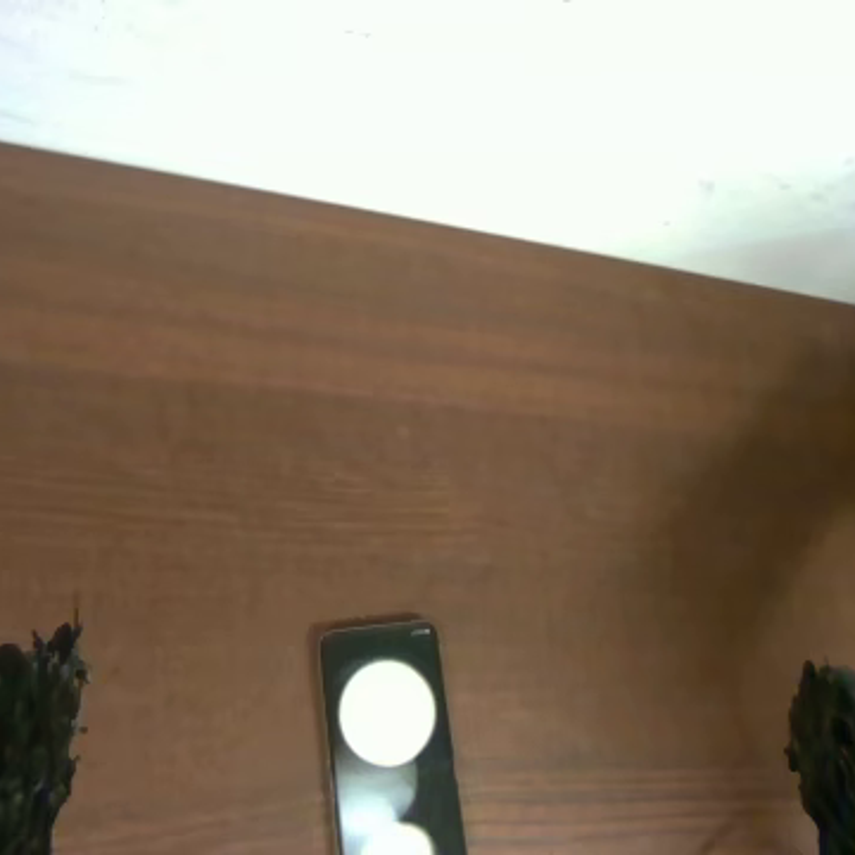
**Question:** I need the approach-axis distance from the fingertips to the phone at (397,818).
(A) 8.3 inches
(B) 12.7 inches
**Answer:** A

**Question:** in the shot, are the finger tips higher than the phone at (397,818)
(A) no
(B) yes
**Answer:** B

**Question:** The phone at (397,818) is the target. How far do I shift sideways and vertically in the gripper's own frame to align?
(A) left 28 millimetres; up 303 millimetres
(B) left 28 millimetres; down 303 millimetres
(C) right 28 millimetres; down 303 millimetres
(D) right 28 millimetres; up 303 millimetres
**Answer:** B

